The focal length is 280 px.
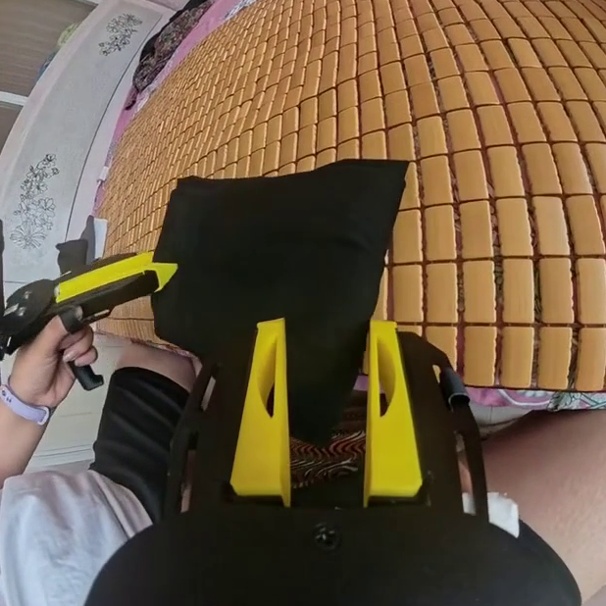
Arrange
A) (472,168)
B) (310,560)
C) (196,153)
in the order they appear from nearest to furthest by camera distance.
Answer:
1. (310,560)
2. (472,168)
3. (196,153)

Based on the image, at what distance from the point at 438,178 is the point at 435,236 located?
0.04 meters

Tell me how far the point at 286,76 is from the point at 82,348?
419 mm

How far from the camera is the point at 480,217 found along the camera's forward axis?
15.1 cm

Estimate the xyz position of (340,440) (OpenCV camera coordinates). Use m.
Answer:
(0.050, 0.191, 0.350)

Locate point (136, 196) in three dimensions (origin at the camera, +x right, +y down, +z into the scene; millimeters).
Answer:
(-401, -256, 575)

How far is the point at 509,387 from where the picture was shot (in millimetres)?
136

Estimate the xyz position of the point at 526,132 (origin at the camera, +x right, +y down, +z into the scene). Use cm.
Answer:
(15.0, -12.2, 13.0)

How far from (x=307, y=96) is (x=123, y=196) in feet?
2.23

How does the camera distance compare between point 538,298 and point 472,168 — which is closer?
point 538,298

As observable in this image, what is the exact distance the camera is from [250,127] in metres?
0.32

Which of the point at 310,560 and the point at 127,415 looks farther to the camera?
the point at 127,415

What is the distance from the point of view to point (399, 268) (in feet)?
0.60

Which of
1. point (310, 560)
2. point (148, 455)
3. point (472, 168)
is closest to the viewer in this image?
point (310, 560)

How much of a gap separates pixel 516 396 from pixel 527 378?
3.0 cm

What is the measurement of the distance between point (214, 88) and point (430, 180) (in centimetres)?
48.9

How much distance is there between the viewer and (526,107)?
12.8 centimetres

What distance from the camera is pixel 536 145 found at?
0.13 metres

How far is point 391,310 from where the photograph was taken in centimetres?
18.5

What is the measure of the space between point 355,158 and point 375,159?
0.098 feet

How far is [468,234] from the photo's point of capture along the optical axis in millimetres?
156

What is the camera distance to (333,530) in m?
0.04

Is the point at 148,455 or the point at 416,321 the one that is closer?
the point at 416,321
